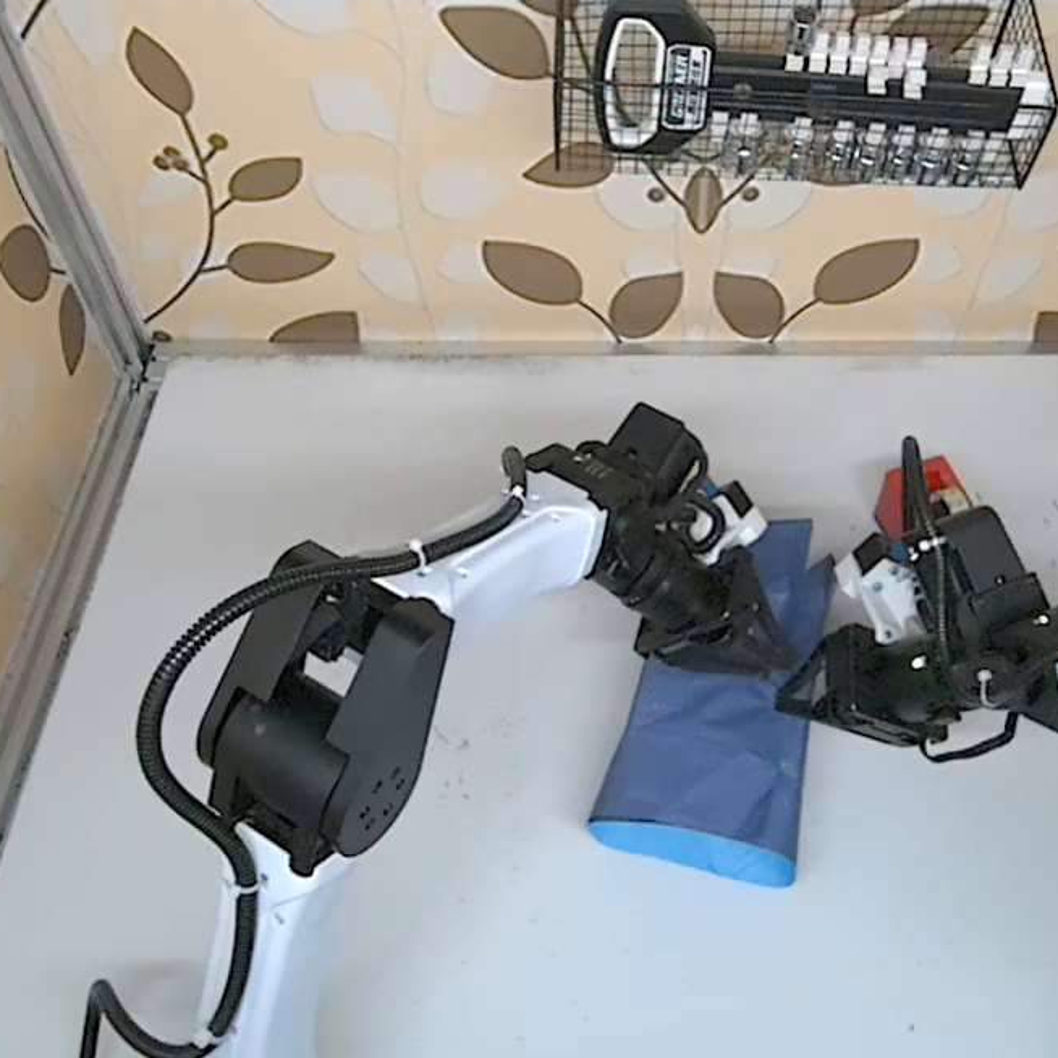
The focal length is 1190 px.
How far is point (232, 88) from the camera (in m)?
1.035
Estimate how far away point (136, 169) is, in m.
1.095
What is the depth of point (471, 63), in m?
1.016
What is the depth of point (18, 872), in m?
0.904
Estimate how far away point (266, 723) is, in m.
0.562
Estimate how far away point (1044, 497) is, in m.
1.104
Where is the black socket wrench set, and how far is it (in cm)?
(837, 105), 84.7 cm
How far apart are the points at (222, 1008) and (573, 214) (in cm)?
75.7
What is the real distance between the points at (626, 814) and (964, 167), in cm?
54.1
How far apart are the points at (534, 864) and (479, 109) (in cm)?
63.0
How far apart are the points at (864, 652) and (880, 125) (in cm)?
38.2
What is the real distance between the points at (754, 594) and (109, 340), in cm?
75.4
